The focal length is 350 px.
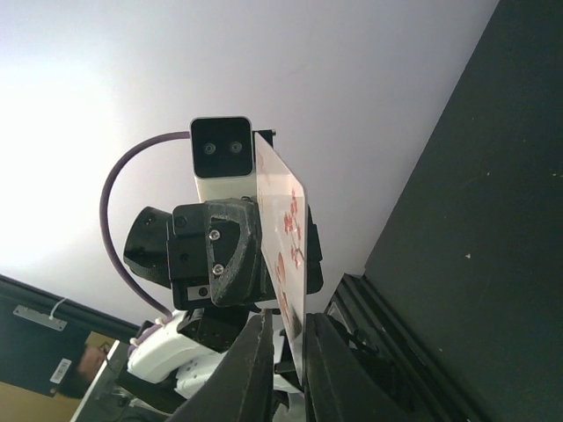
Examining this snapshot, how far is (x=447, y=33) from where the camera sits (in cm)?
66.3

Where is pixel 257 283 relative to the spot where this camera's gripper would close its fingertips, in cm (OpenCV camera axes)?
(-1.5, 0.8, 10.2)

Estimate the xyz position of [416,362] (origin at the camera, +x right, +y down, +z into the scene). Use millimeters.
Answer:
(167, 182, 412)

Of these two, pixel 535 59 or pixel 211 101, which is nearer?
pixel 535 59

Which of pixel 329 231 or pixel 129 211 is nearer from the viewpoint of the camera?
pixel 129 211

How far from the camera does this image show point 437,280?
0.44m

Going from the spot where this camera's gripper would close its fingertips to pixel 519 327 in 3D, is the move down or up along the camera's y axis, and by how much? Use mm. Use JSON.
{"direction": "down", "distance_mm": 72}

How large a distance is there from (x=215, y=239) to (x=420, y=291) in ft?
1.19

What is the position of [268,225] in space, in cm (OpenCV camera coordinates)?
(-0.4, 0.5, 14.2)

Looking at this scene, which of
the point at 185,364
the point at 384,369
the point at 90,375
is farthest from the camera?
the point at 90,375

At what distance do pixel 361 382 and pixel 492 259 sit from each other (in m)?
0.38

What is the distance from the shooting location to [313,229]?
25.4cm

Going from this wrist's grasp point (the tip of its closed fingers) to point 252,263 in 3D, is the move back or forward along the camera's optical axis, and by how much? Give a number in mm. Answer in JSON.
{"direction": "forward", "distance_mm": 77}

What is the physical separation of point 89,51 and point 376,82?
545mm

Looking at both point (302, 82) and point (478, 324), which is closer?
point (478, 324)

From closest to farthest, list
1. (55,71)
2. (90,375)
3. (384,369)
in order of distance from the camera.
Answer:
(384,369) < (55,71) < (90,375)

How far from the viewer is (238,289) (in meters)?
0.19

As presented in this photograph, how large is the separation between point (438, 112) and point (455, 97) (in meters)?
0.08

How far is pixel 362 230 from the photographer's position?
726 mm

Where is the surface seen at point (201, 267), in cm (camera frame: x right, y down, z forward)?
(-5.0, 3.6, 22.5)

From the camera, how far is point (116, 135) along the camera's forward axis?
0.66m

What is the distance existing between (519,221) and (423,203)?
203 mm

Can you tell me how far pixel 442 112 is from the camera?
2.055 ft

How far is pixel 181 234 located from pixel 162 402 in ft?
1.28

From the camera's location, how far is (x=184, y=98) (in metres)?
0.66

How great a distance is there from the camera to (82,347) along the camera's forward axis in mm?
818

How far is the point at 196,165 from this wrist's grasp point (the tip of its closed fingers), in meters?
0.17
